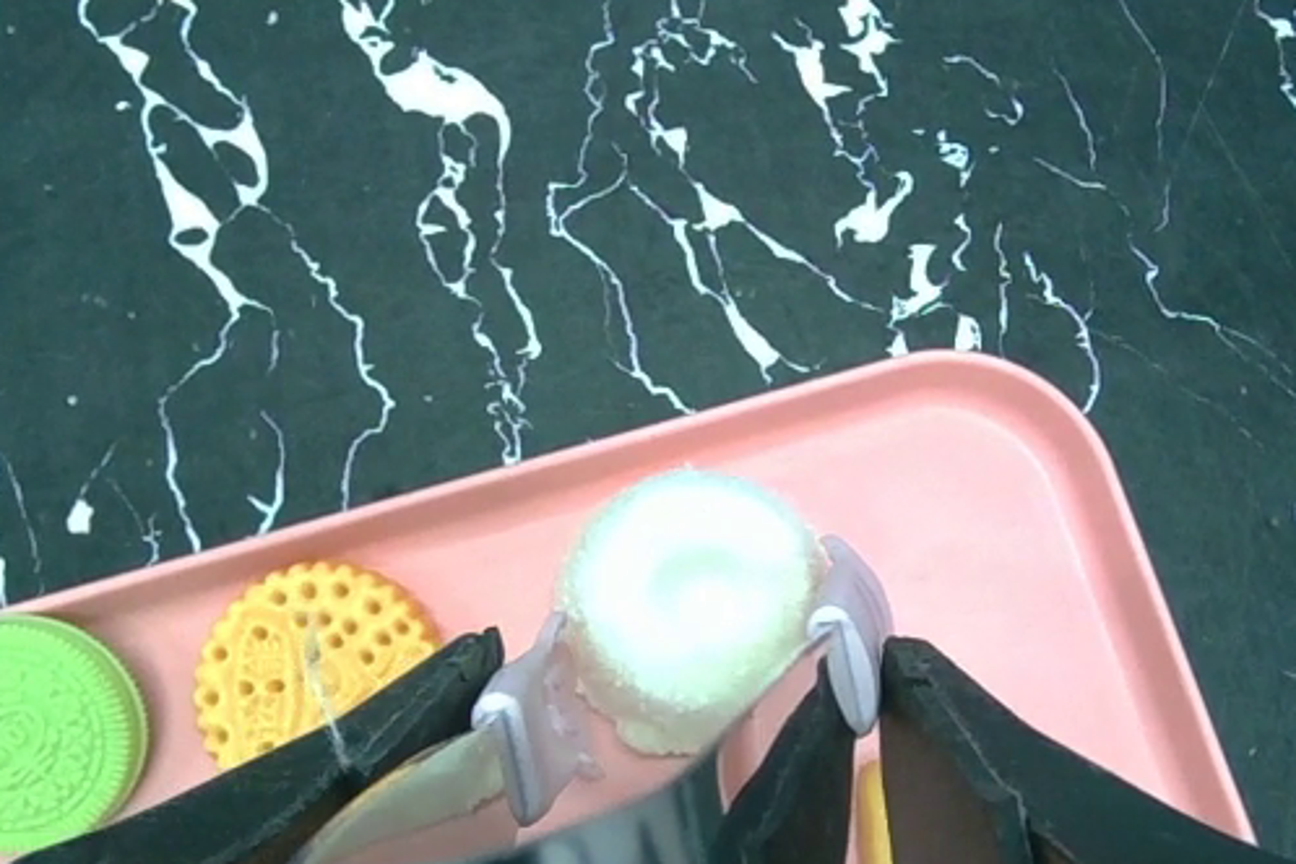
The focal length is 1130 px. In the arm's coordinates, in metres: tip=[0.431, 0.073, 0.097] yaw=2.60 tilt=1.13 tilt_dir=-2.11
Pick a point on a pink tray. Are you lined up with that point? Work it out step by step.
Pink tray: at (930, 451)
Spot straight below the gripper: (699, 720)
Gap right in the picture ≈ 0.049 m
Gap up in the picture ≈ 0.055 m
Picture right, in the arm's axes = (cos(yaw), sin(yaw)) = (cos(2.60), sin(2.60)) = (-0.857, 0.516)
Picture up, in the arm's axes = (-sin(yaw), cos(yaw)) = (-0.516, -0.857)
Move = gap right × picture right + gap up × picture up = 0.049 × (-0.857, 0.516) + 0.055 × (-0.516, -0.857) = (-0.070, -0.022) m
Goal = tip + move = (0.431, 0.073) + (-0.070, -0.022) = (0.361, 0.051) m
Length of the move = √((-0.070)² + (-0.022)²) = 0.073 m
Lined up (within 0.02 m)? 0.073 ≥ 0.02, so no
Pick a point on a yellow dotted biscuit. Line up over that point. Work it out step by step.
Yellow dotted biscuit: at (331, 620)
Spot straight below the gripper: (699, 720)
Gap right in the picture ≈ -0.071 m
Gap up in the picture ≈ 0.018 m
Picture right, in the arm's axes = (cos(yaw), sin(yaw)) = (cos(2.60), sin(2.60)) = (-0.857, 0.516)
Picture up, in the arm's axes = (-sin(yaw), cos(yaw)) = (-0.516, -0.857)
Move = gap right × picture right + gap up × picture up = -0.071 × (-0.857, 0.516) + 0.018 × (-0.516, -0.857) = (0.052, -0.052) m
Goal = tip + move = (0.431, 0.073) + (0.052, -0.052) = (0.483, 0.021) m
Length of the move = √(0.052² + (-0.052)²) = 0.074 m
Already lined up (within 0.02 m)? 0.074 ≥ 0.02, so no
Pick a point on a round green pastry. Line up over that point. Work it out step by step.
Round green pastry: at (16, 732)
Spot straight below the gripper: (699, 720)
Gap right in the picture ≈ -0.126 m
Gap up in the picture ≈ -0.004 m
Picture right, in the arm's axes = (cos(yaw), sin(yaw)) = (cos(2.60), sin(2.60)) = (-0.857, 0.516)
Picture up, in the arm's axes = (-sin(yaw), cos(yaw)) = (-0.516, -0.857)
Move = gap right × picture right + gap up × picture up = -0.126 × (-0.857, 0.516) + (-0.004) × (-0.516, -0.857) = (0.110, -0.062) m
Goal = tip + move = (0.431, 0.073) + (0.110, -0.062) = (0.541, 0.011) m
Length of the move = √(0.110² + (-0.062)²) = 0.126 m
Already lined up (within 0.02 m)? 0.126 ≥ 0.02, so no
